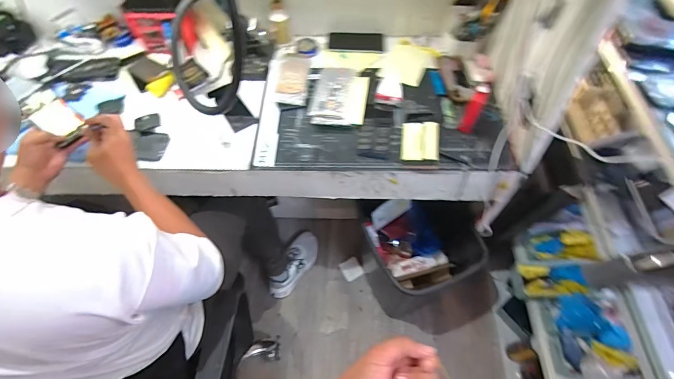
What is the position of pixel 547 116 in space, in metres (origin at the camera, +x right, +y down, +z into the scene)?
(0.383, -0.133, 0.637)

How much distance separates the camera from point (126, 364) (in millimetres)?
637

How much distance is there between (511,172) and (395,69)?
38.4cm

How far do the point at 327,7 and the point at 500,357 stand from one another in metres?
1.274

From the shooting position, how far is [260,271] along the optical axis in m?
1.411

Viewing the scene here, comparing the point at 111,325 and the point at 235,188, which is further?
the point at 235,188

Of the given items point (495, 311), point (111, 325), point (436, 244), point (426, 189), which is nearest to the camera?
point (111, 325)

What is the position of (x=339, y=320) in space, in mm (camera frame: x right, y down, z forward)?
(10, 502, 1341)

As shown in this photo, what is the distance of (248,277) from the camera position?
1.404 metres

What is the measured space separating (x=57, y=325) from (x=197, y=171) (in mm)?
385

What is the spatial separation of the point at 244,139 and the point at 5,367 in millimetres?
539

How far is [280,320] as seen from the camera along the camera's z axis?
135.3cm

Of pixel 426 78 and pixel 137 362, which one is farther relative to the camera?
pixel 426 78

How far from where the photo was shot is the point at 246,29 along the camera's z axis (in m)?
0.829

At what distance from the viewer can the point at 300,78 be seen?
0.879 m

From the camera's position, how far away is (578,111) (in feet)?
3.147

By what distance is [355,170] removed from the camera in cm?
77.0

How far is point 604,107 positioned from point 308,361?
4.031ft

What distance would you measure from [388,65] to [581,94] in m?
0.558

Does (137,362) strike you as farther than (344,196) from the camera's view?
No

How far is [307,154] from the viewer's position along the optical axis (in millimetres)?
782

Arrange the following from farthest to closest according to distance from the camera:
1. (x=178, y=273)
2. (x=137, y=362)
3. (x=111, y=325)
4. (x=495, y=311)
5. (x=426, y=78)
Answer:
(x=495, y=311), (x=426, y=78), (x=137, y=362), (x=178, y=273), (x=111, y=325)

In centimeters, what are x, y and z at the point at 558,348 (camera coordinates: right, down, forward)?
(59.9, 42.9, 94.3)
